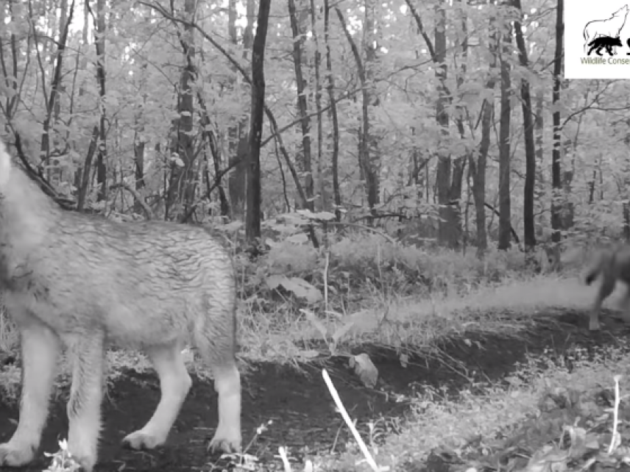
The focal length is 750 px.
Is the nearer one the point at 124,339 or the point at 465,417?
the point at 124,339

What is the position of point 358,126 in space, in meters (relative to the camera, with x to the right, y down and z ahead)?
(0.24, -0.61, 4.18)

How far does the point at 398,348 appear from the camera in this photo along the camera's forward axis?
3056 millimetres

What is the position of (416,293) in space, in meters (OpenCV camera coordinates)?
(0.45, 0.26, 3.39)

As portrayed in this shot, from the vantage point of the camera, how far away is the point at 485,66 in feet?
12.0

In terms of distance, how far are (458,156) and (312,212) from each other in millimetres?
901

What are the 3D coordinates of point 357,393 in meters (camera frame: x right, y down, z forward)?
(0.15, 0.55, 2.62)

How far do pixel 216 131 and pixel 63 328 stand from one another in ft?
7.51

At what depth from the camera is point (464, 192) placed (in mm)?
3993

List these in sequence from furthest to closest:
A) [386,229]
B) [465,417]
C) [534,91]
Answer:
[386,229], [534,91], [465,417]

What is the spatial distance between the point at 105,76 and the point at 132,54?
1.05 ft

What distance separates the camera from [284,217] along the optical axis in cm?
338

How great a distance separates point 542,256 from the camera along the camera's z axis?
3.23m

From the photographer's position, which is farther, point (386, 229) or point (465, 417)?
point (386, 229)

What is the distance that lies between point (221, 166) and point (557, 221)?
1.51 metres

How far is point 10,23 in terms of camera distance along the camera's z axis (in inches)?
107

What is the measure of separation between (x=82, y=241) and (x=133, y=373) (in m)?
0.54

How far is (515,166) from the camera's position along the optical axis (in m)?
3.40

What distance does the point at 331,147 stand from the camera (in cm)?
416

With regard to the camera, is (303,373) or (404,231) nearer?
(303,373)

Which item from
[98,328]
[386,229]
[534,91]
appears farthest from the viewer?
[386,229]

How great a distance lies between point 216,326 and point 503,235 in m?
1.95

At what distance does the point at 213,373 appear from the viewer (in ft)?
7.15
